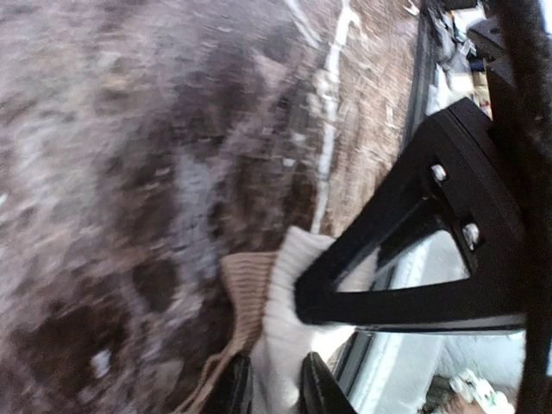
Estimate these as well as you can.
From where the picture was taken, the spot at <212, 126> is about nine centimetres away.
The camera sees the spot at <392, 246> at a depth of ten centimetres.
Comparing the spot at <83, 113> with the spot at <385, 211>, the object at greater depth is the spot at <385, 211>.
